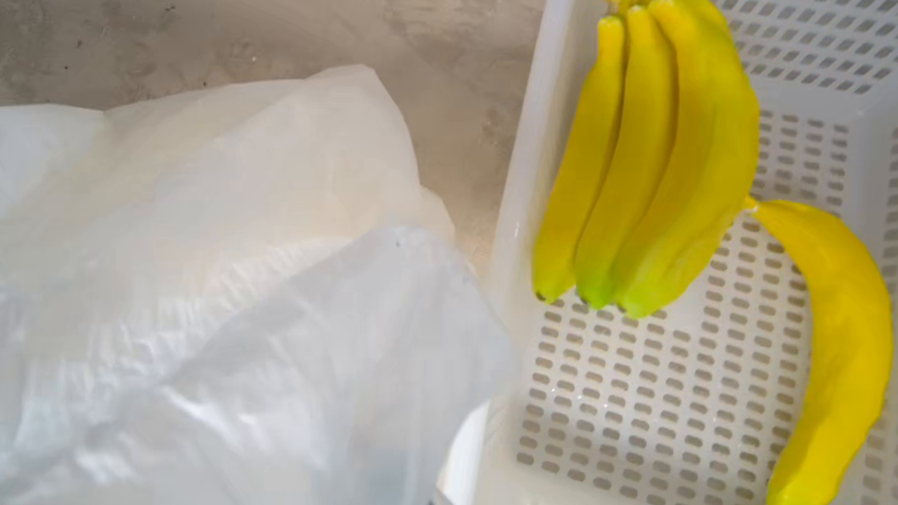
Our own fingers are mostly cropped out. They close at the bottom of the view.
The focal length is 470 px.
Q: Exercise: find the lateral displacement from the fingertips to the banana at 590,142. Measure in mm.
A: 109 to the right
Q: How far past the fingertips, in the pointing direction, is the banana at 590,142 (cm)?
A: 19
